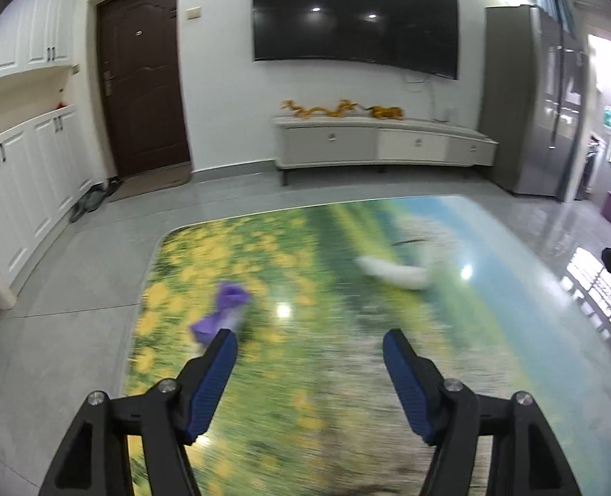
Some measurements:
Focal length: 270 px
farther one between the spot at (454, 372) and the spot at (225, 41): spot at (225, 41)
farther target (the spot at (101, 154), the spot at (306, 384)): spot at (101, 154)
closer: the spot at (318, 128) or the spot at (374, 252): spot at (374, 252)
